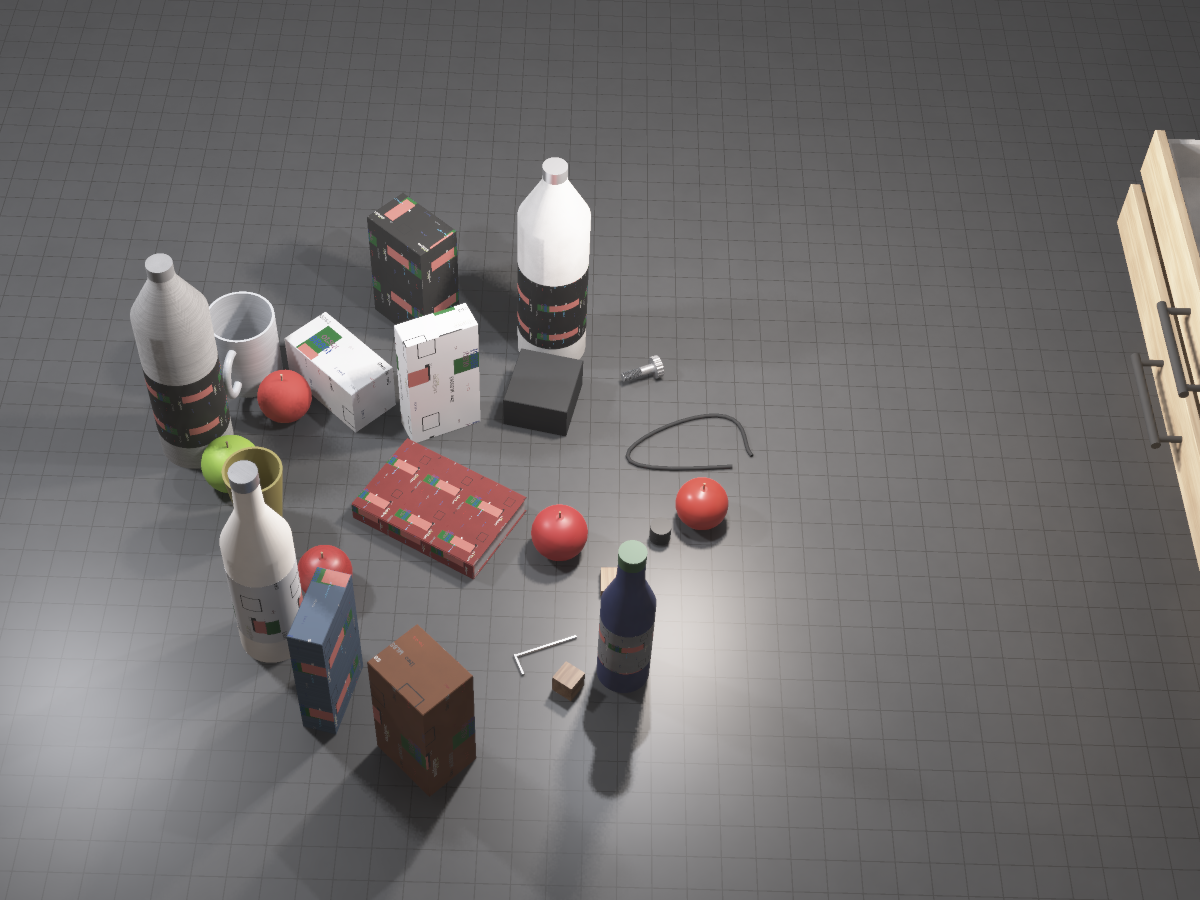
The depth at the box at (341, 371) is two hundred twenty-one centimetres.
In the comparison between the bolt at (647, 369) and the bottle at (259, 568), the closer to the camera is the bottle.
Point (1113, 690) appears at a camera distance of two hundred five centimetres.
